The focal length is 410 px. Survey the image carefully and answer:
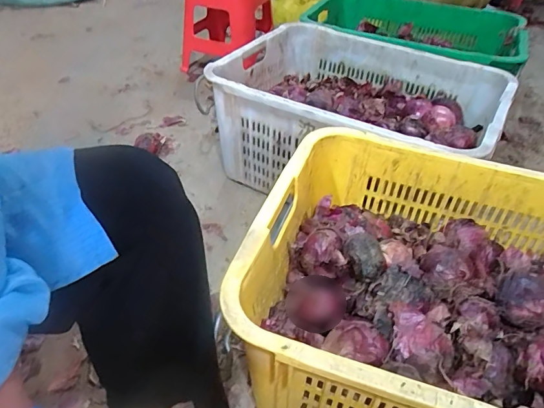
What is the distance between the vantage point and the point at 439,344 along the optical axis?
51.9cm

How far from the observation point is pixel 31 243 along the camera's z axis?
1.099 feet

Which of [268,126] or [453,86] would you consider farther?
[453,86]

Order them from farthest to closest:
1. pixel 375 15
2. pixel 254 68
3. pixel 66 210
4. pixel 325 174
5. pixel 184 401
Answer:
pixel 375 15 → pixel 254 68 → pixel 325 174 → pixel 184 401 → pixel 66 210

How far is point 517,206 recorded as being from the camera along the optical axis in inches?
26.30

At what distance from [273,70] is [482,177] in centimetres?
66.8

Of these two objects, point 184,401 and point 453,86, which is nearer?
point 184,401

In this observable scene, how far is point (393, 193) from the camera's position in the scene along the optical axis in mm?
744

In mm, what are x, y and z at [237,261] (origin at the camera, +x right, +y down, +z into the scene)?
(-41, 68, 487)

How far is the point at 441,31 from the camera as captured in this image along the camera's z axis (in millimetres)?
1471

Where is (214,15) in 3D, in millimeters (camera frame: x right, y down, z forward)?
(-219, -714, 1568)

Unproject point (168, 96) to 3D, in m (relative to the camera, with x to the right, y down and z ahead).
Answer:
(-0.334, -0.349, 1.346)

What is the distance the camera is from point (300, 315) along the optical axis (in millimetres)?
570

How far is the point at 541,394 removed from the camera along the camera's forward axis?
1.630 feet

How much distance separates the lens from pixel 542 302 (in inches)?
21.47

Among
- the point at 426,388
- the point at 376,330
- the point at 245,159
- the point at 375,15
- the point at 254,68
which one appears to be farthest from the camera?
the point at 375,15

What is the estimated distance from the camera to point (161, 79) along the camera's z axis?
1.480 meters

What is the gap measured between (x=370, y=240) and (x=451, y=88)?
624 mm

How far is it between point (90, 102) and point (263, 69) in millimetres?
652

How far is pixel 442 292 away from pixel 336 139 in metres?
0.297

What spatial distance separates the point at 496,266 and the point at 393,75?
0.603 m

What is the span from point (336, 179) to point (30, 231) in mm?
532

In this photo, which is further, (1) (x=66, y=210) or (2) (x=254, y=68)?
(2) (x=254, y=68)
